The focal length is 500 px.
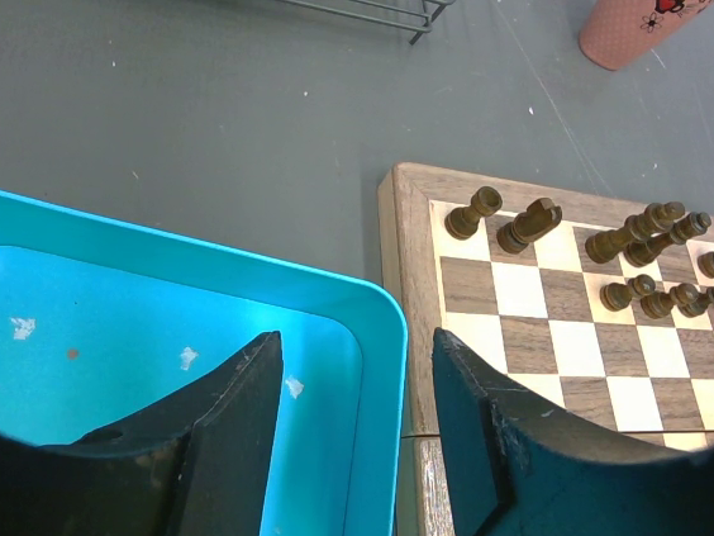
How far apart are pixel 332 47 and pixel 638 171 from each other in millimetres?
245

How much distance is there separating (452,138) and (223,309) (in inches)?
7.35

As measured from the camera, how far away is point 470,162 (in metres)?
0.321

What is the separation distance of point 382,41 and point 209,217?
181 millimetres

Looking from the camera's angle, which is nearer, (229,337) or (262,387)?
(262,387)

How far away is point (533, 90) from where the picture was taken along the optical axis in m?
0.371

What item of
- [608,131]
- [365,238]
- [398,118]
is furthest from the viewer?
[608,131]

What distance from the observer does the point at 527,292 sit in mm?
264

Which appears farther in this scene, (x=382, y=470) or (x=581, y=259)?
(x=581, y=259)

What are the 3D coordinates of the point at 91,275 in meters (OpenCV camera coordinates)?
(-0.118, 0.003, 0.218)

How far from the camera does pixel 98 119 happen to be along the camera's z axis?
9.81 inches

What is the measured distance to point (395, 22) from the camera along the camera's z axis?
0.348 m

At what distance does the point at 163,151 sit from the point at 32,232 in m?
0.083

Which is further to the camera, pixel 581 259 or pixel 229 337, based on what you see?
pixel 581 259

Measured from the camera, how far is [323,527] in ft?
0.694

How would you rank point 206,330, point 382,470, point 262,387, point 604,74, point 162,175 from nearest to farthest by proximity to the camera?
1. point 262,387
2. point 382,470
3. point 206,330
4. point 162,175
5. point 604,74

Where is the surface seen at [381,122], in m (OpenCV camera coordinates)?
(0.015, -0.090, 0.309)

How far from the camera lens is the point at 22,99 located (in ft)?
0.788

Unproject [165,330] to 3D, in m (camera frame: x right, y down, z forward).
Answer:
(-0.086, 0.028, 0.219)

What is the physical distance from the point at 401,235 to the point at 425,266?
20 millimetres

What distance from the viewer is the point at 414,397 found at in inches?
8.71

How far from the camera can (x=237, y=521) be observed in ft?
0.310

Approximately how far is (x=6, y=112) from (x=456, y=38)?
11.35 inches
